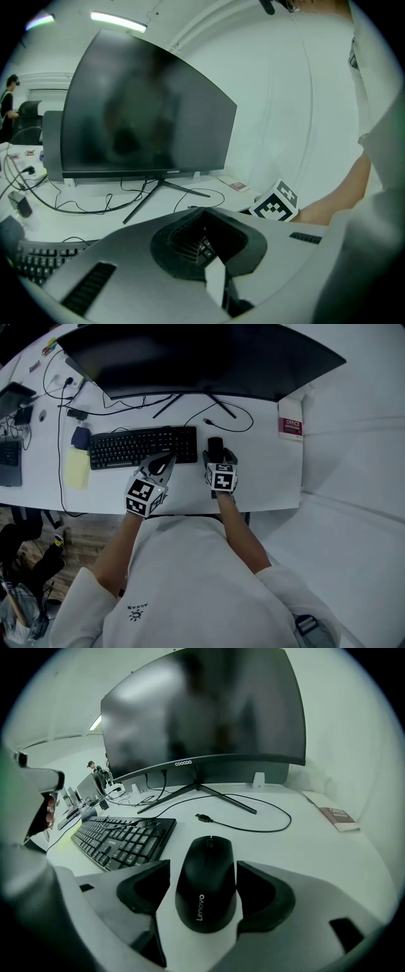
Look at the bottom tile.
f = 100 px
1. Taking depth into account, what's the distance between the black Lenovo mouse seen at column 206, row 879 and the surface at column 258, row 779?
33.8 centimeters
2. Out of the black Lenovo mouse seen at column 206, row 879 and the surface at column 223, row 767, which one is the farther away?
the surface at column 223, row 767
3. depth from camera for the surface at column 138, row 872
6.2 centimeters
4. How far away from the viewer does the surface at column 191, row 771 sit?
31.6 centimeters
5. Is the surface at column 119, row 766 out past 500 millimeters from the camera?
no
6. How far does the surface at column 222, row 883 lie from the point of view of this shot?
8.0 centimeters
